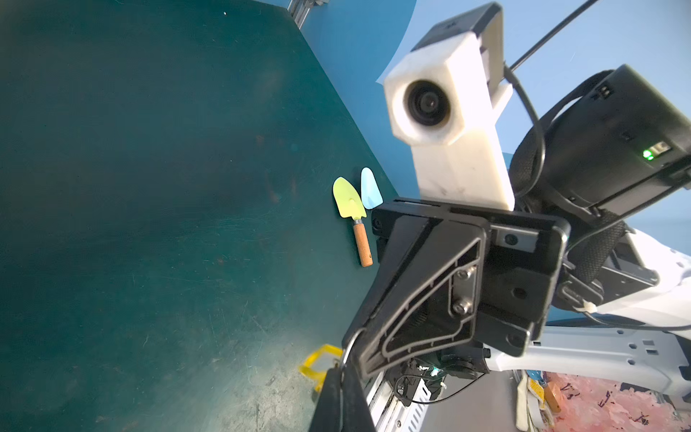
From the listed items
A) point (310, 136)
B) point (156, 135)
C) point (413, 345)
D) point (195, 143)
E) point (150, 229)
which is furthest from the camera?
point (310, 136)

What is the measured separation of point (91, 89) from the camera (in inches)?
11.54

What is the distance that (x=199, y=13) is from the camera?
1.390 ft

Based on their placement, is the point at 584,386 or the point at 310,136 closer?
the point at 310,136

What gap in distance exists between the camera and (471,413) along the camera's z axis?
0.534 m

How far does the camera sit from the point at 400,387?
0.424 m

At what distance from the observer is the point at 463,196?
13.4 centimetres

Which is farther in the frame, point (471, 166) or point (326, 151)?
point (326, 151)

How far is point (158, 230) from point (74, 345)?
0.124 m

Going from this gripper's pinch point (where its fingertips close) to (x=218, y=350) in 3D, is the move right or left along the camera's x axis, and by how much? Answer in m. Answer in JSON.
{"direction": "left", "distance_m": 0.145}

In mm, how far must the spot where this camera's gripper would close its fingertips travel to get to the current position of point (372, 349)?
19

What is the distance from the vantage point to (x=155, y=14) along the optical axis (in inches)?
14.71

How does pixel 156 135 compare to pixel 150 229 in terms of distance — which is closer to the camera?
pixel 150 229

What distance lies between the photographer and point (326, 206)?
467mm

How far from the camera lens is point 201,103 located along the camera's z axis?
0.373 metres

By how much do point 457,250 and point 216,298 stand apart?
0.292m

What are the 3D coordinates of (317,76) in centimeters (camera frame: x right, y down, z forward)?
(-5.6, -35.7, 57.8)

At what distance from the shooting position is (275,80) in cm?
48.7

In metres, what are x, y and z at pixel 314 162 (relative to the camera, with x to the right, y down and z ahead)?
(-0.053, -0.136, 0.484)

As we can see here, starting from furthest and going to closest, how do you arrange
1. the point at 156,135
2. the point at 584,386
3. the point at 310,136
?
the point at 584,386
the point at 310,136
the point at 156,135

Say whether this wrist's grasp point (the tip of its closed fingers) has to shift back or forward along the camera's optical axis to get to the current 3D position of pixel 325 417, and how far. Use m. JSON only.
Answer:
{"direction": "back", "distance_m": 0.026}

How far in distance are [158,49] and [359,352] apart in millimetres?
486

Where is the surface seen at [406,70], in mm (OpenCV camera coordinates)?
(26, -62, 97)

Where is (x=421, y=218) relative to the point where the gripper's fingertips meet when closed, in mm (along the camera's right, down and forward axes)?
(47, -60, 44)

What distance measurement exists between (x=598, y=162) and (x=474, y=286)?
0.353ft

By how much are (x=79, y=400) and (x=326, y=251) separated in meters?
0.320
